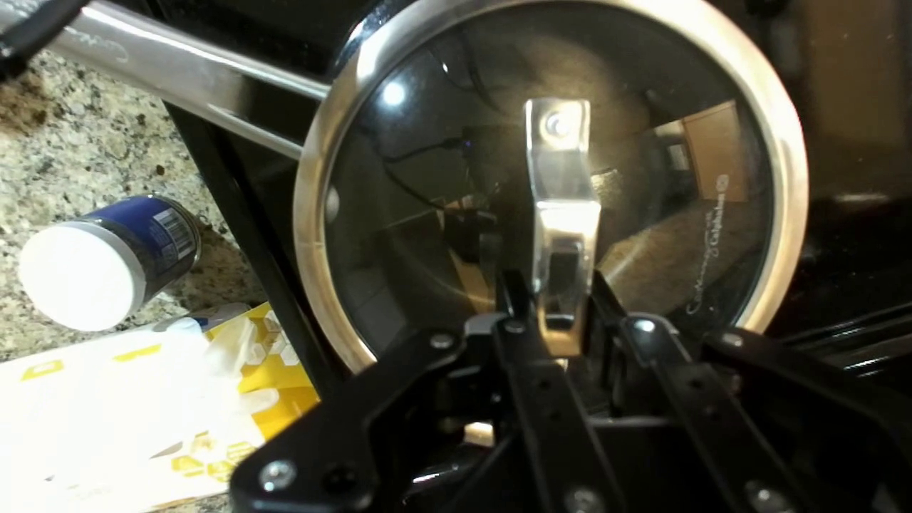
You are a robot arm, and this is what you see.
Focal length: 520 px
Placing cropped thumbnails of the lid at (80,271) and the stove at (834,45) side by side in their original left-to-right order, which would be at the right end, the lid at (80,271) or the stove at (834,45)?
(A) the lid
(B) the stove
(B) the stove
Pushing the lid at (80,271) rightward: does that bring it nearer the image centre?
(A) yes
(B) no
(A) yes
